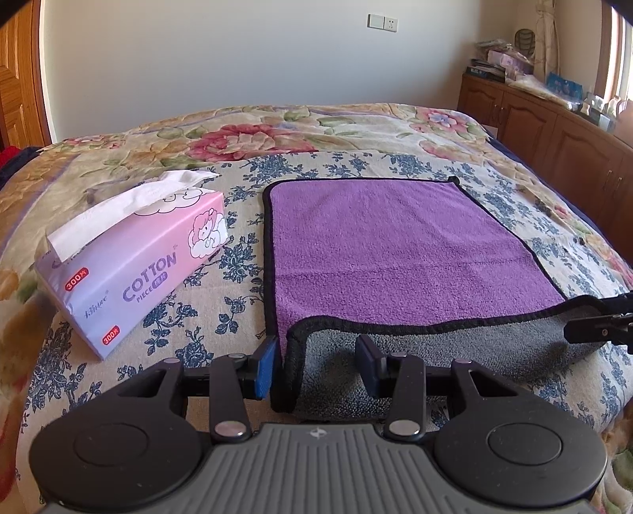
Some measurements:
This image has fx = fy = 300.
What's the length of the vector from the floral bedspread located at [237, 131] to the pink tissue box located at [135, 257]?
(1) 26.9 centimetres
(2) 55.0 centimetres
2
depth check: the pink tissue box located at [135, 257] vs the purple towel located at [388, 245], which is farther
(1) the pink tissue box
(2) the purple towel
2
Please give distance of the spot at pixel [332, 232] from the purple towel located at [388, 245].
(1) 3.2 centimetres
(2) 5.3 centimetres
2
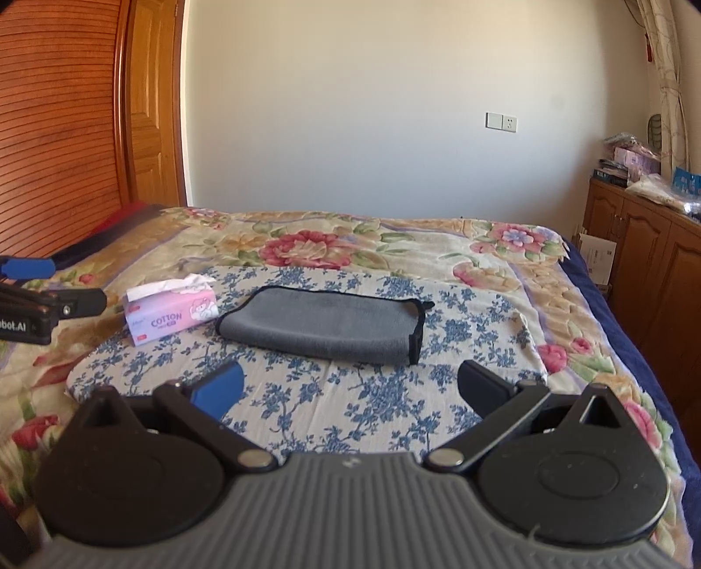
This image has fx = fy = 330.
What's the length of the vector from the towel located at [324, 324] to the spot at pixel [208, 297]?
(1) 19.1 centimetres
(2) 9.2 centimetres
1
depth check: the spot at pixel [440, 318] vs the spot at pixel [452, 201], which is farther
(1) the spot at pixel [452, 201]
(2) the spot at pixel [440, 318]
1
Please give distance of the spot at pixel [359, 299] from the spot at pixel [452, 201].
(1) 131.0 centimetres
(2) 90.9 centimetres
1
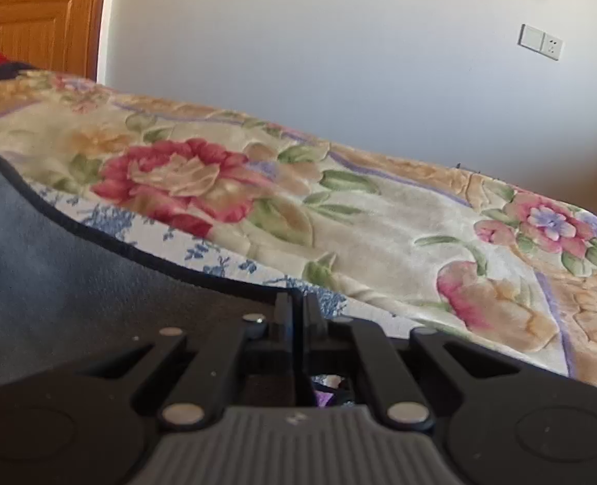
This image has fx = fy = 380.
What's the length of the vector from the towel located at [37, 276] to the spot at pixel [422, 402]?
(1) 21.6 centimetres
(2) 41.7 centimetres
1
depth check: the spot at pixel [37, 139] vs the towel located at [37, 276], which is farther
(1) the towel located at [37, 276]
(2) the spot at pixel [37, 139]
2
Please give distance of the spot at pixel [288, 141] from the spot at pixel [37, 139].
(1) 46.8 centimetres
(2) 21.7 centimetres
(3) 100.7 centimetres
1
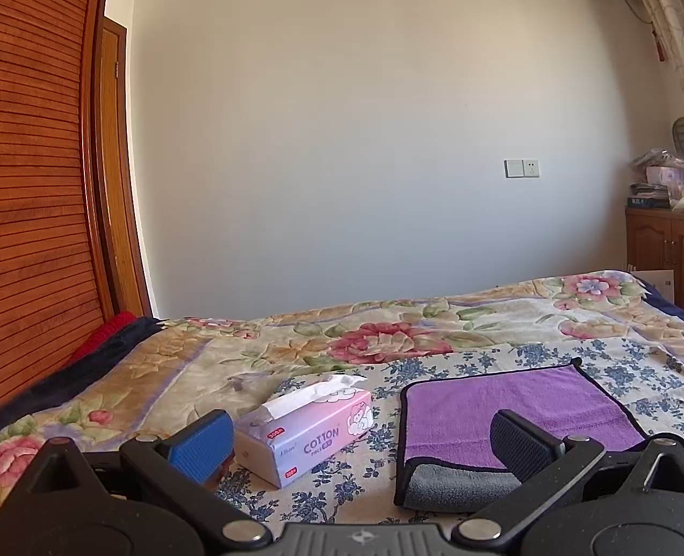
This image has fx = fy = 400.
What's the length of the vector from the spot at pixel [410, 305] to the bed located at [549, 298]?
(1) 10.9 centimetres
(2) 5.8 centimetres
(3) 38.4 centimetres
(4) 20.4 centimetres
3
depth check: the bed located at [549, 298] vs the spot at pixel [522, 151], which is farther
(1) the bed located at [549, 298]
(2) the spot at pixel [522, 151]
2
Please give distance of the spot at pixel [193, 237] from the purple towel located at [513, 390].
(1) 81.1 centimetres
(2) 174.2 centimetres
2
